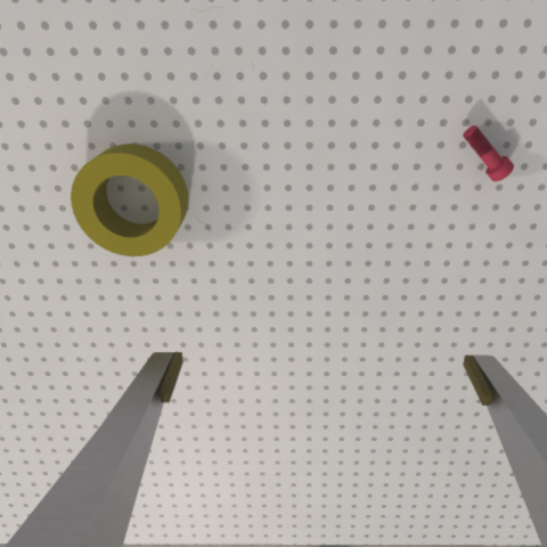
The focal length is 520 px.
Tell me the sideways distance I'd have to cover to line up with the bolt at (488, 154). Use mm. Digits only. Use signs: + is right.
84
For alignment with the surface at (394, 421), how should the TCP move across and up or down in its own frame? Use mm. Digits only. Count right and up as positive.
55, -142
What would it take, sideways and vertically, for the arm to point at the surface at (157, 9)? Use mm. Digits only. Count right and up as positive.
-70, 97
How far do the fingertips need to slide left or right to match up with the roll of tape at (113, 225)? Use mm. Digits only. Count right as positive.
-102
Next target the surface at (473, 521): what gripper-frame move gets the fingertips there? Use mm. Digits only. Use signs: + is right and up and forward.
120, -239, 129
